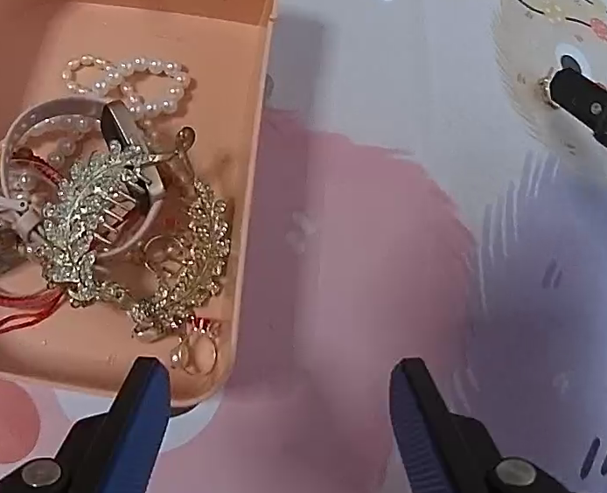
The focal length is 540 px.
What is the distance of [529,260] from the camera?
253 millimetres

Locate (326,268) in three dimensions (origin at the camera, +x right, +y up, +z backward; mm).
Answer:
(10, -9, -227)

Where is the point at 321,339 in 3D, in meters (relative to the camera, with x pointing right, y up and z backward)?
(0.007, -0.038, -0.219)

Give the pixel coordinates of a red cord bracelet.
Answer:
(6, 294)

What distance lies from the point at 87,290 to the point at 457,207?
0.555ft

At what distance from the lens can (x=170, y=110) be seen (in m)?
0.220

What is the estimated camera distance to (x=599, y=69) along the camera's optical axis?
30.6 centimetres

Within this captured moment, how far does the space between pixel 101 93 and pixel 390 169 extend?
134 millimetres

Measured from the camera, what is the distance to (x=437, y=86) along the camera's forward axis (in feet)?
0.872

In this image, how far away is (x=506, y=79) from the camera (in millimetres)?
280

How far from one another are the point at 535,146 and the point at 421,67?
0.077 metres

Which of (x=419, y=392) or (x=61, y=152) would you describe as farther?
(x=61, y=152)

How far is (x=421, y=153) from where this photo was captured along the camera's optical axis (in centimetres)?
25.3

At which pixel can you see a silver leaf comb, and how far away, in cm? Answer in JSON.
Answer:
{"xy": [89, 216], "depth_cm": 17.2}

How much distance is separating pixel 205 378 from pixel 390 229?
0.340 ft

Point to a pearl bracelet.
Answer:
(125, 79)

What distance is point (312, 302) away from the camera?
222 millimetres

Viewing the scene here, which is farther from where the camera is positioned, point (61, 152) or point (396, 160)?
point (396, 160)

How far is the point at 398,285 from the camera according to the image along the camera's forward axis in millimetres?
233

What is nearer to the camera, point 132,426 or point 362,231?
point 132,426
